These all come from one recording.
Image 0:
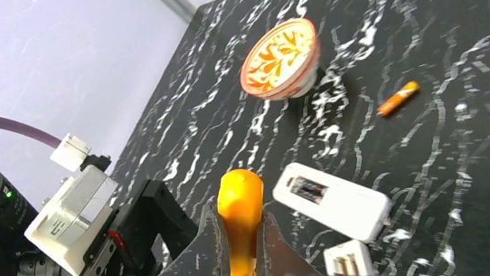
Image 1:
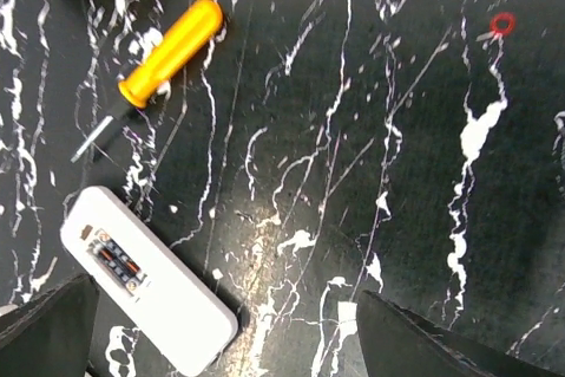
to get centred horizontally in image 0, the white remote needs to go left.
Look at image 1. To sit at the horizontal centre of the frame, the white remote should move right.
